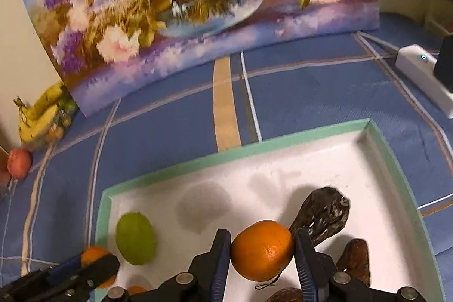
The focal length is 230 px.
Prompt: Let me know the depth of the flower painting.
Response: 230mm

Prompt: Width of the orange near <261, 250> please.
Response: 32mm

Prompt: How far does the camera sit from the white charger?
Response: 223mm

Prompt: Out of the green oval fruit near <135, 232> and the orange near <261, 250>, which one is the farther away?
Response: the green oval fruit

